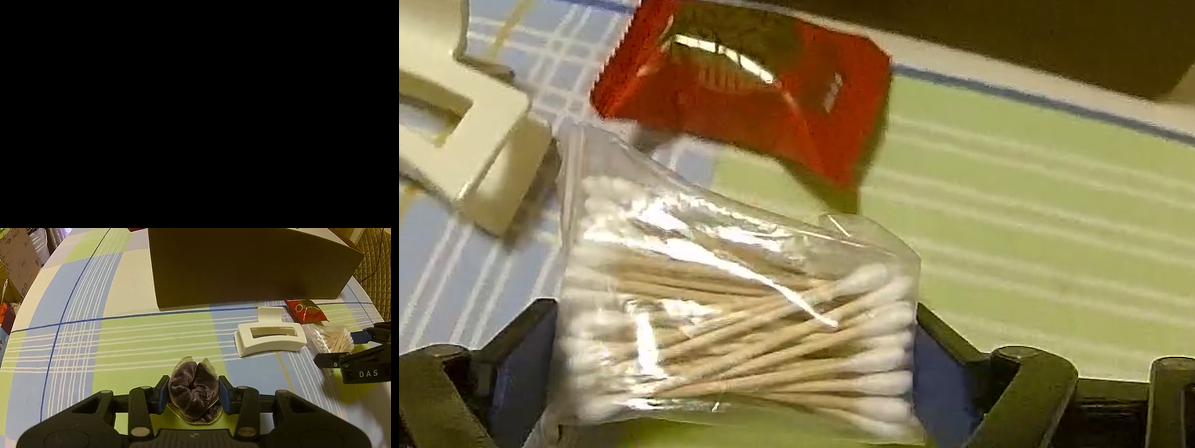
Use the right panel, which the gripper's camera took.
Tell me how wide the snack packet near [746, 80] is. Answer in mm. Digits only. 34
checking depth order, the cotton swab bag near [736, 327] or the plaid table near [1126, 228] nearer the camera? cotton swab bag
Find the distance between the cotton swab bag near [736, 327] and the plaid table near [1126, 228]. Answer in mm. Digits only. 112
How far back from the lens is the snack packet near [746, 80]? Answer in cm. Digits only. 16.7
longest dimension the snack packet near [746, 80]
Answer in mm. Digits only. 65
